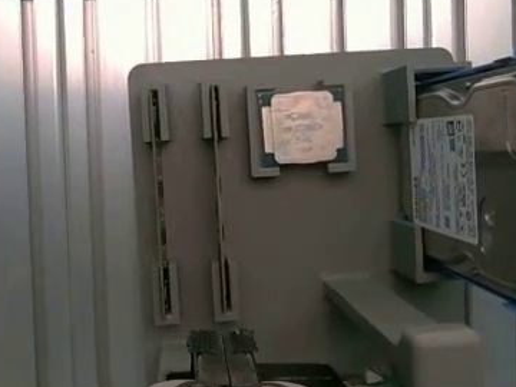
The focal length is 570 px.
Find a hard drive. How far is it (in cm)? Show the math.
Location: (508, 187)
Opposite edges: (509, 298), (510, 59)
Size in pixels = √((510 − 509)² + (298 − 59)²) = 239 px
True size ≈ 10.4 cm
Depth = focal length × true size ÷ size in pixels = 570 × 10.4 ÷ 239 = 24.8 cm
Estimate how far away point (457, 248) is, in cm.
28.4
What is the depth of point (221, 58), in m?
0.364
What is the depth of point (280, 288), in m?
0.359
